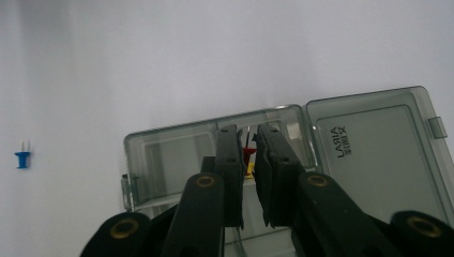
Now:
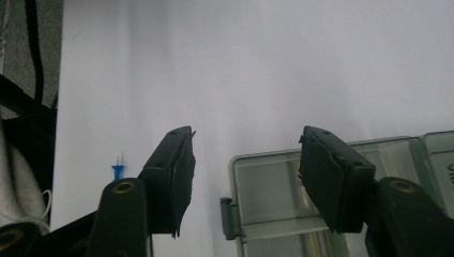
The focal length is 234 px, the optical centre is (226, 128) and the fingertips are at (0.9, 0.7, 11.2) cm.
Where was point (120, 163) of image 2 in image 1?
[26, 149]
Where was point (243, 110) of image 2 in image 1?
[149, 88]
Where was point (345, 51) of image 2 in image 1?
[250, 29]
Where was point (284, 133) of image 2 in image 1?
[191, 107]
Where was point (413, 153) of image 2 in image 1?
[299, 120]
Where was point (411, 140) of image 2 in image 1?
[294, 108]
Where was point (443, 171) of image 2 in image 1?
[328, 134]
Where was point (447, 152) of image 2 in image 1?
[331, 117]
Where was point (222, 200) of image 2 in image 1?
[123, 177]
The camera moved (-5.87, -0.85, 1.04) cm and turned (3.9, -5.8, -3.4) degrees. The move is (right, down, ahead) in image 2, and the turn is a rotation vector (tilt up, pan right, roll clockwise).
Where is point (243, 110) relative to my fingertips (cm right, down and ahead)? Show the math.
Same point in image 1: (149, 88)
Lens distortion: small
Corrected for the turn = (149, 88) rotated by (-3.9, 5.8, 3.4) degrees = (177, 101)
Parallax in x = 177 − 243 = -66 px
Pixels from centre = 177 − 226 = -49 px
Depth = (focal length × move right − pixels from centre × move ahead) / parallax = (234 × (-5.87) − (-49) × 1.04) / (-66) = (-1373.58 − (-50.96)) / (-66) = -1322.62 / (-66) = 20.0 cm
Right of the camera = (x − centre x) × depth / focal length = (243 − 226) × 20.0 / 234 = 1.5 cm
Down from the camera = (y − centre y) × depth / focal length = (110 − 128) × 20.0 / 234 = -1.5 cm
Offset = (right, down, depth) − fingertips = (1.5, -1.5, 20.0) − (0.9, 0.7, 11.2) = (0.6, -2.2, 8.8) cm
Between the fingers? no
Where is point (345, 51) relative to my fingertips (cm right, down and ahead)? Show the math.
Same point in image 1: (250, 29)
Lens distortion: small
Corrected for the turn = (250, 29) rotated by (-3.9, 5.8, 3.4) degrees = (279, 48)
Parallax in x = 279 − 345 = -66 px
Pixels from centre = 279 − 226 = 53 px
Depth = (focal length × move right − pixels from centre × move ahead) / parallax = (234 × (-5.87) − 53 × 1.04) / (-66) = (-1373.58 − 55.12) / (-66) = -1428.7 / (-66) = 21.6 cm
Right of the camera = (x − centre x) × depth / focal length = (345 − 226) × 21.6 / 234 = 11.0 cm
Down from the camera = (y − centre y) × depth / focal length = (51 − 128) × 21.6 / 234 = -7.1 cm
Offset = (right, down, depth) − fingertips = (11.0, -7.1, 21.6) − (0.9, 0.7, 11.2) = (10.1, -7.8, 10.4) cm
Between the fingers? no
